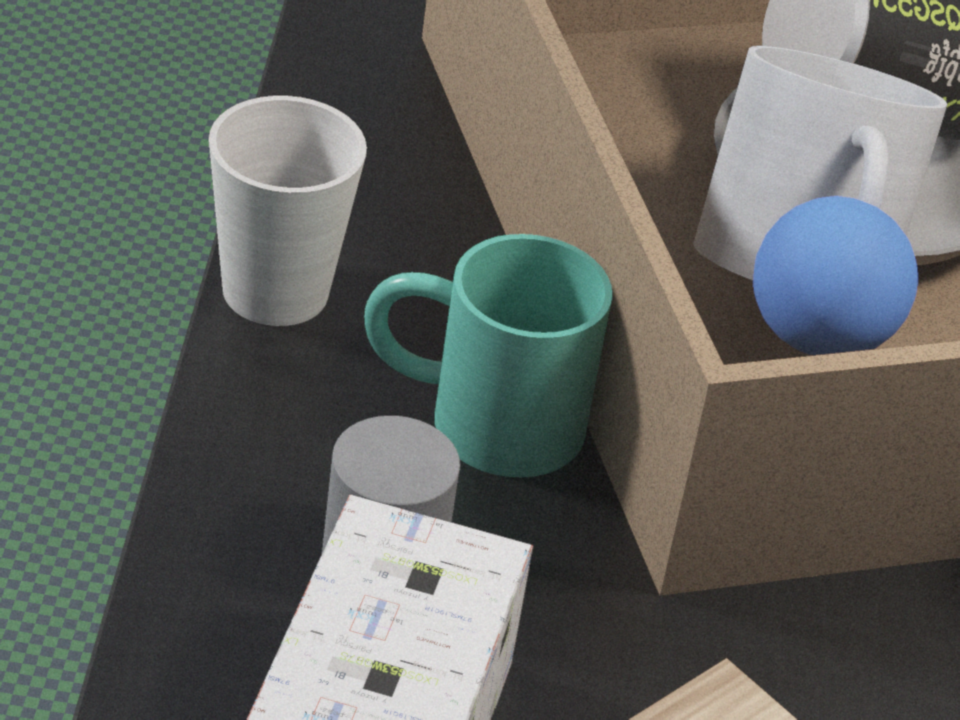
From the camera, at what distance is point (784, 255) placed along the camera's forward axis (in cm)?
108.1

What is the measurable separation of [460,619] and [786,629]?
0.575 ft

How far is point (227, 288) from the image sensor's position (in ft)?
3.997

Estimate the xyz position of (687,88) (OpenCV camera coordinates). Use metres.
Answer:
(0.107, -0.140, 1.388)

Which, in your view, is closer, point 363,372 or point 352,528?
point 352,528

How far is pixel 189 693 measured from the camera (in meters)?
1.052

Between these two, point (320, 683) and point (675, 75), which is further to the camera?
point (675, 75)

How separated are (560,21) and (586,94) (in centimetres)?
23.9

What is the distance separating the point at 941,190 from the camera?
133.8cm

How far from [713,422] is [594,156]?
0.493 ft

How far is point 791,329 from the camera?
1.087 meters

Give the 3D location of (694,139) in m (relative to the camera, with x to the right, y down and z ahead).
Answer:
(0.108, -0.111, 1.356)

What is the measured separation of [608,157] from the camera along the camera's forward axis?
1142 millimetres

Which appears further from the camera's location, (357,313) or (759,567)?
(357,313)

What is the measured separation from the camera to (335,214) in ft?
3.867

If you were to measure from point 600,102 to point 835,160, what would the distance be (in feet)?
0.785

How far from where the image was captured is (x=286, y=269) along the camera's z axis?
119.1 centimetres
